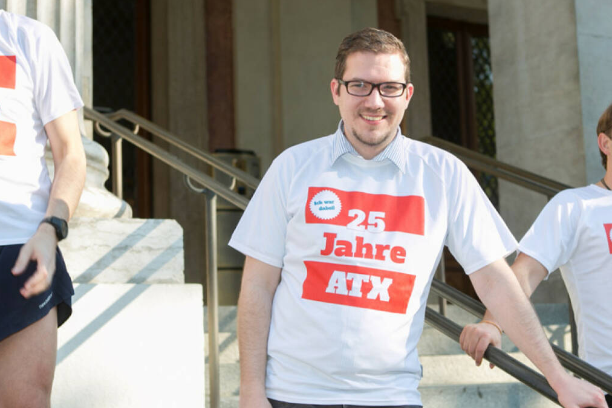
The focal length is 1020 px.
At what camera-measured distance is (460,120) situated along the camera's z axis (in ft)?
35.6

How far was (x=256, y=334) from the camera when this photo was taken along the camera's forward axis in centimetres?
209

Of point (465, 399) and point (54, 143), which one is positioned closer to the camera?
point (54, 143)

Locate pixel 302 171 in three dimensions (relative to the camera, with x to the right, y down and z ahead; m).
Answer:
(-0.01, -0.07, 2.16)

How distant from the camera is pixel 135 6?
31.4 feet

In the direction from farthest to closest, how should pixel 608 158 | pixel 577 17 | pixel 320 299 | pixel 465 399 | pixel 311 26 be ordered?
1. pixel 311 26
2. pixel 577 17
3. pixel 465 399
4. pixel 608 158
5. pixel 320 299

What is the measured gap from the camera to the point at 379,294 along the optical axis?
2051mm

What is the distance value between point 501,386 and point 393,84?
3.05 metres

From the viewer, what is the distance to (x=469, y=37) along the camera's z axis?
11266mm

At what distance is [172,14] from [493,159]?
14.6 feet

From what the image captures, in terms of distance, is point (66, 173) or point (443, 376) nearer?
point (66, 173)

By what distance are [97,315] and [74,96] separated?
149cm

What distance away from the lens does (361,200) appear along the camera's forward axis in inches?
82.7

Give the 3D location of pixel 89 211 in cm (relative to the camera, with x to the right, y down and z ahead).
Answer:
(-85, 3, 401)

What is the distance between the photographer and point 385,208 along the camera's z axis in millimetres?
2101

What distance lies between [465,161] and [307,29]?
3.52 metres

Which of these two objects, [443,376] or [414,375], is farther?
[443,376]

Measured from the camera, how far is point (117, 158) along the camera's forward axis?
16.5 feet

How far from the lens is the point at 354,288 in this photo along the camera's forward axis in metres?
2.05

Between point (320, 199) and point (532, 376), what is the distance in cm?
74

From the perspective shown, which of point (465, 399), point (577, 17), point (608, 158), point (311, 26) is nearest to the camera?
point (608, 158)

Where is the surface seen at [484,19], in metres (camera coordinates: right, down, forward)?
(1.98, -2.04, 11.27)

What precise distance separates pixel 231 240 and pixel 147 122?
3233 millimetres
